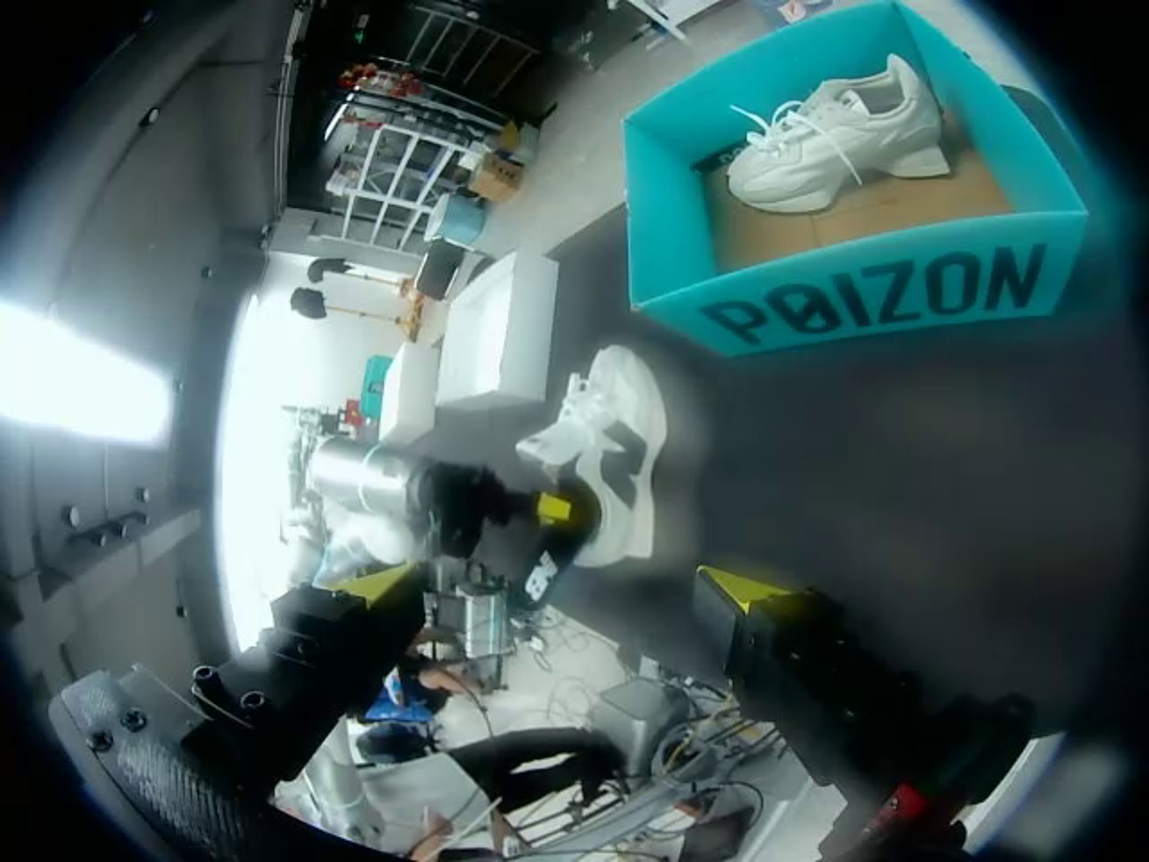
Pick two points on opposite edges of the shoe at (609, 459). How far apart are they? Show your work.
Real span ≈ 23.8 cm
Edges: (569, 381), (653, 544)
Span in the image = sqrt((653 - 569)^2 + (544 - 381)^2) = 183 px
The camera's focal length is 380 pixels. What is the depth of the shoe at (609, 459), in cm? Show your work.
Depth = focal length * real span / span in the image = 380 * 23.8 / 183 = 49.4 cm
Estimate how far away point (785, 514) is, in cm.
32.7
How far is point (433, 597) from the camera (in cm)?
211.7
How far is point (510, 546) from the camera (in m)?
0.755
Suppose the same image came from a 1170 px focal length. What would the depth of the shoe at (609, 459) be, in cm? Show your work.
Depth = focal length * real span / span in the image = 1170 * 23.8 / 183 = 152.2 cm
